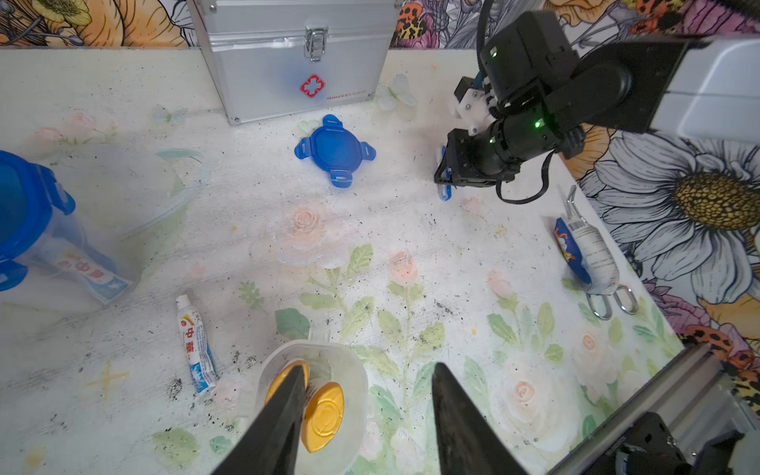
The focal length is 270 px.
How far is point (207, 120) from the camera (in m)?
0.393
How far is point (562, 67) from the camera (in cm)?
25.1
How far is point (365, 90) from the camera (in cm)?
47.1
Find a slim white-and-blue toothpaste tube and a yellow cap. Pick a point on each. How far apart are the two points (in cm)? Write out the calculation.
Slim white-and-blue toothpaste tube: pixel (188, 315), depth ≈ 27.8 cm
Yellow cap: pixel (323, 418), depth ≈ 18.5 cm
Gap across the image ≈ 16.2 cm
Depth gap = 27.8 − 18.5 = 9.3 cm
Total distance = √(gap across the image² + depth gap²) = √(16.2² + 9.3²) = 18.7 cm
